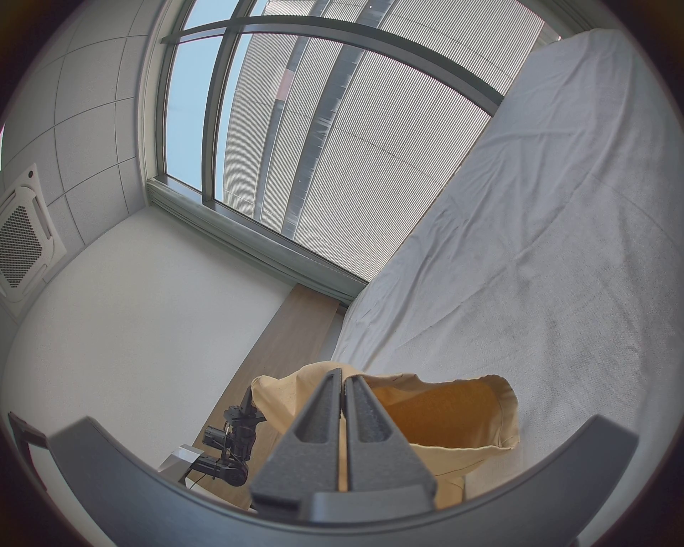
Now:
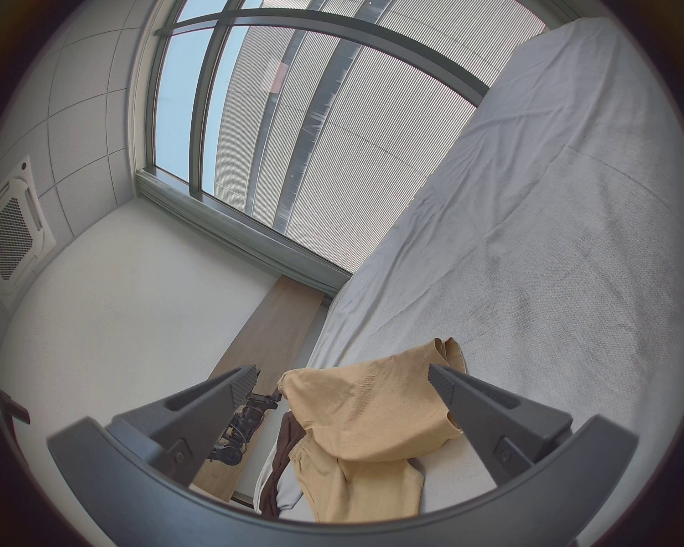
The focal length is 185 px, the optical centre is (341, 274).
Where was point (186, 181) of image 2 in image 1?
[198, 189]
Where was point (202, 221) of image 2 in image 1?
[216, 230]
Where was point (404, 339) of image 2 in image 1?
[436, 354]
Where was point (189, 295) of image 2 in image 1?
[205, 304]
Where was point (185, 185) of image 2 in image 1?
[197, 193]
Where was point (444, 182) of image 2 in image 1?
[465, 195]
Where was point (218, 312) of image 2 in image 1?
[234, 321]
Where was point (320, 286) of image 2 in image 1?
[335, 294]
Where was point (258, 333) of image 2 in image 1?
[276, 342]
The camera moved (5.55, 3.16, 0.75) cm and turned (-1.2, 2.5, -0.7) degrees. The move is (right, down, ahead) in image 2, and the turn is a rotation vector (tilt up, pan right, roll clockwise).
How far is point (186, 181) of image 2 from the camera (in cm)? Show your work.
In image 1: (198, 189)
Lens distortion: too large to triangulate
Estimated depth ≈ 138.9 cm
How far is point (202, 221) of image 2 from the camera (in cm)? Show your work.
In image 1: (216, 230)
Lens distortion: too large to triangulate
Estimated depth ≈ 130.2 cm
